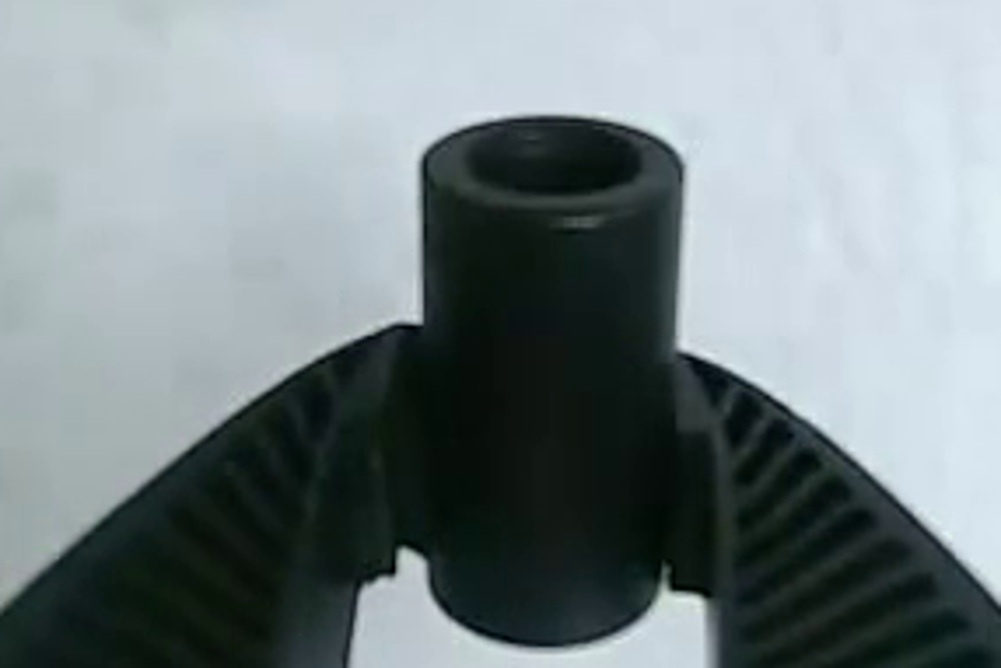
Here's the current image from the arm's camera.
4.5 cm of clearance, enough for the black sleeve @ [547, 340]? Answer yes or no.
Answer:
Yes.
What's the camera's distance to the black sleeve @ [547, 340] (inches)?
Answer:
From the lens, the black sleeve @ [547, 340] is about 4.6 in away.
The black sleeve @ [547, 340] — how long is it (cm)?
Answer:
Based on the photo, the length of the black sleeve @ [547, 340] is estimated at 4.2 cm.
